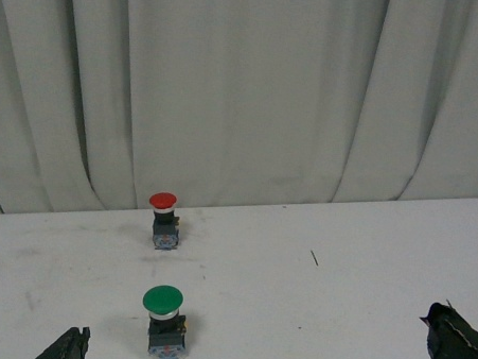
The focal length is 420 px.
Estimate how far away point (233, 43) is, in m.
0.560
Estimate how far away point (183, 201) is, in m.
0.709
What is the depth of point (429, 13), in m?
0.548
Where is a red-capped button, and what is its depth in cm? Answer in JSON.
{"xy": [164, 200], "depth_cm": 58.0}
